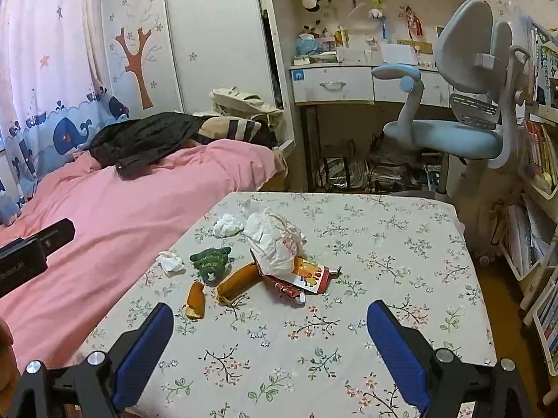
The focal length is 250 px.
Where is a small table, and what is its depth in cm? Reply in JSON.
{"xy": [352, 249], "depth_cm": 37.0}
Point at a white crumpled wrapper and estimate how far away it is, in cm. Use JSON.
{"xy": [274, 240], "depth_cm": 30.2}
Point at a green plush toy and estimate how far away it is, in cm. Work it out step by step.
Location: (212, 264)
Opposite edges: (198, 272), (230, 259)
Size in the image = sqrt((230 - 198)^2 + (272 - 259)^2) = 35 px
Physical size ≈ 5.1 cm
Distance from the camera = focal length * physical size / size in the image = 250 * 5.1 / 35 = 36.4 cm
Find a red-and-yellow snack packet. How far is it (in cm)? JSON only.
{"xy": [309, 281], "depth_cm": 30.7}
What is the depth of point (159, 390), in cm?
20.6
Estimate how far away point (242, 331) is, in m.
0.271
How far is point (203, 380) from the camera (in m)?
0.217
